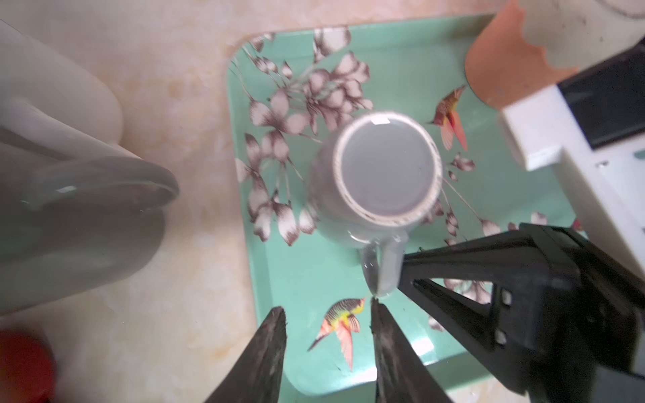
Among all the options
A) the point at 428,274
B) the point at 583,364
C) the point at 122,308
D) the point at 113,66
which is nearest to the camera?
the point at 583,364

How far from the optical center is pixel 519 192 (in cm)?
22.6

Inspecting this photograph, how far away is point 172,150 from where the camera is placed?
0.652ft

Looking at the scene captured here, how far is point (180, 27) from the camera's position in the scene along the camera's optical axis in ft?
0.706

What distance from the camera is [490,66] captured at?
0.217 meters

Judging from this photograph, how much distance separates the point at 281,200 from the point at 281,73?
116mm

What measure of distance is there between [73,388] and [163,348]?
0.065 m

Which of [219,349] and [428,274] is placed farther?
[219,349]

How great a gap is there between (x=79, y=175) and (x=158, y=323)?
0.444ft

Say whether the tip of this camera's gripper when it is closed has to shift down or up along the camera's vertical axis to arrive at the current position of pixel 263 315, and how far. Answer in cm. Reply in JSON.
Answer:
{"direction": "down", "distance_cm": 3.8}

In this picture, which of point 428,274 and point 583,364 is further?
point 428,274

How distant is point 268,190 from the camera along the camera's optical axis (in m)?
0.200

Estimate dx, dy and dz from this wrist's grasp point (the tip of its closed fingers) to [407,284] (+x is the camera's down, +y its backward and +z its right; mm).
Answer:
(7, -56, 55)

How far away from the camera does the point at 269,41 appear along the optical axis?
20.7cm

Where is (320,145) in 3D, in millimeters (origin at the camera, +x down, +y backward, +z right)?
(-42, -211, -5)

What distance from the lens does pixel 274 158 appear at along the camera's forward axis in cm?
20.5

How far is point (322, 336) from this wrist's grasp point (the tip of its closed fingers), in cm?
11.1

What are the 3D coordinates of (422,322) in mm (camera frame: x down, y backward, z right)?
(106, -198, 85)

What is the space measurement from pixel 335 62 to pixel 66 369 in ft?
1.064

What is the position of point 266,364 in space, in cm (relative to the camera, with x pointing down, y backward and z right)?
(5.0, -7.1, -1.8)

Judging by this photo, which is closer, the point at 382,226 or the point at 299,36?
the point at 382,226

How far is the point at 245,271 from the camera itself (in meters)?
0.191

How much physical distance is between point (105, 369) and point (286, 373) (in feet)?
0.448

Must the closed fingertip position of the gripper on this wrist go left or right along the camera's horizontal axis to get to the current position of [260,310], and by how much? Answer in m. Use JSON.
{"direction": "left", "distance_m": 0.050}

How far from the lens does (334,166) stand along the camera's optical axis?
0.344 ft

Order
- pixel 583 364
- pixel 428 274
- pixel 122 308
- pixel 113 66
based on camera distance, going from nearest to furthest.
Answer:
1. pixel 583 364
2. pixel 428 274
3. pixel 122 308
4. pixel 113 66

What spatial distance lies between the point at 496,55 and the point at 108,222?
32.5 centimetres
